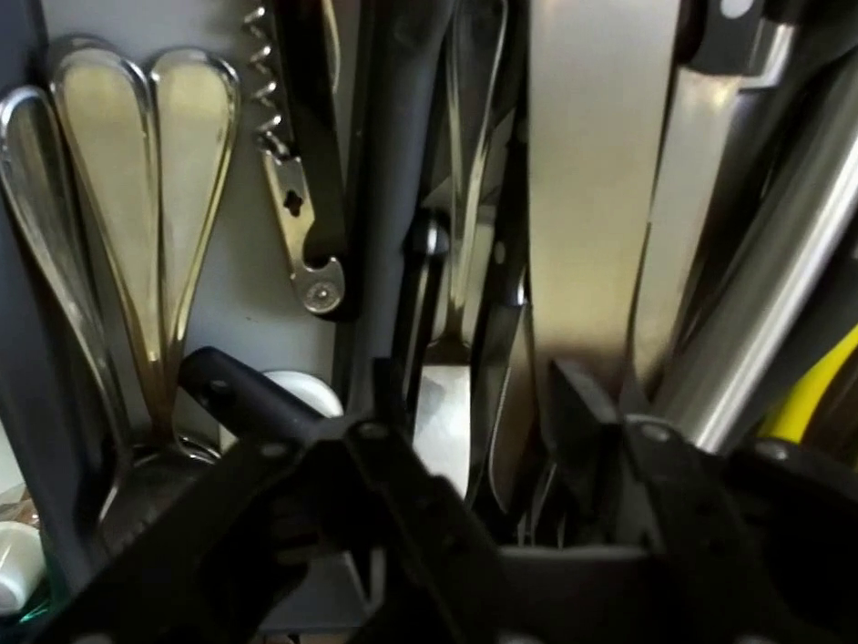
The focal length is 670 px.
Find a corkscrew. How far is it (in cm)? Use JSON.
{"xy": [287, 60], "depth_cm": 17.4}
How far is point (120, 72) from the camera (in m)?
0.173
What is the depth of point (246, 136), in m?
0.192
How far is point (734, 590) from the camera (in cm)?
7.7
